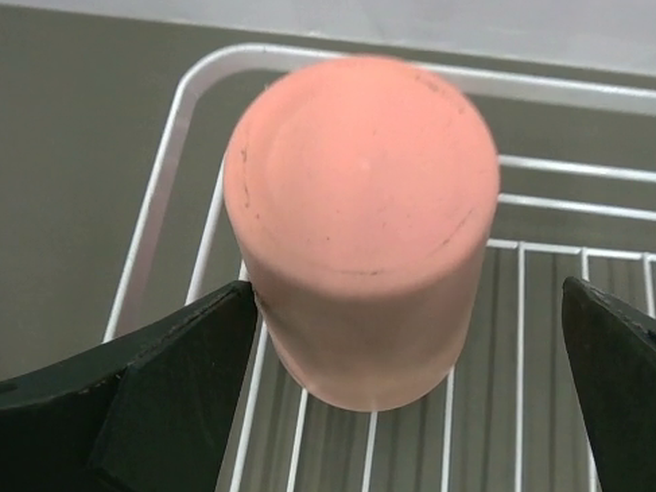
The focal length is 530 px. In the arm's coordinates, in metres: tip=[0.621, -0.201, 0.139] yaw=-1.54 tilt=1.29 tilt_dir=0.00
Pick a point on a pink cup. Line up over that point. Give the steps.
Pink cup: pixel (361, 183)
Going straight down, the gripper lands at: (406, 292)
Gap right in the picture ≈ -0.013 m
Gap up in the picture ≈ 0.009 m
Picture right, in the arm's axes = (cos(yaw), sin(yaw)) = (cos(-1.54), sin(-1.54)) = (0.031, -1.000)
Picture up, in the arm's axes = (-sin(yaw), cos(yaw)) = (1.000, 0.031)
Move = gap right × picture right + gap up × picture up = -0.013 × (0.031, -1.000) + 0.009 × (1.000, 0.031) = (0.009, 0.013) m
Target = tip + move = (0.621, -0.201) + (0.009, 0.013) = (0.630, -0.188) m
Distance to move = √(0.009² + 0.013²) = 0.016 m
Already lined up (within 0.02 m)? 0.016 < 0.02, so yes
